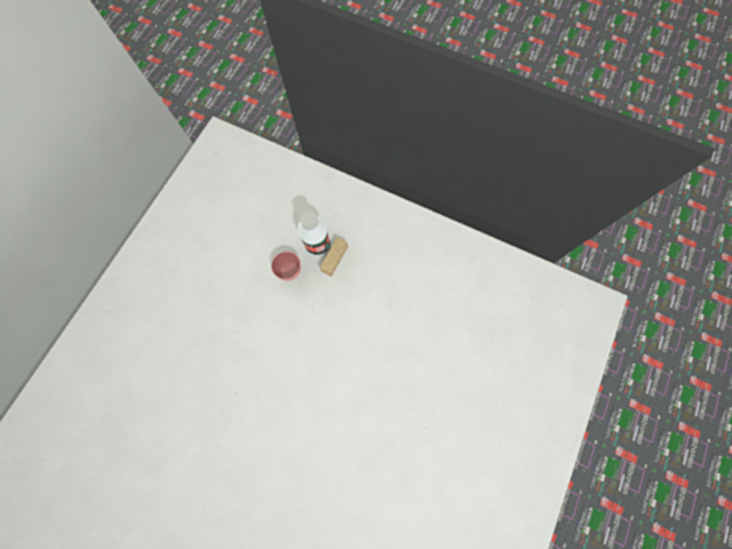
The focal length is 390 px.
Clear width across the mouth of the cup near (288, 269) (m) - 0.053m
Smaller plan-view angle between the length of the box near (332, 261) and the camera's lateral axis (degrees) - 63°
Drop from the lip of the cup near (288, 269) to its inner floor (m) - 0.036m
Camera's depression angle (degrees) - 74°
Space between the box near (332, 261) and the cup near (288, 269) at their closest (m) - 0.035m
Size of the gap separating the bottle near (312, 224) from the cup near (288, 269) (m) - 0.023m
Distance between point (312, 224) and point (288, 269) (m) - 0.146m
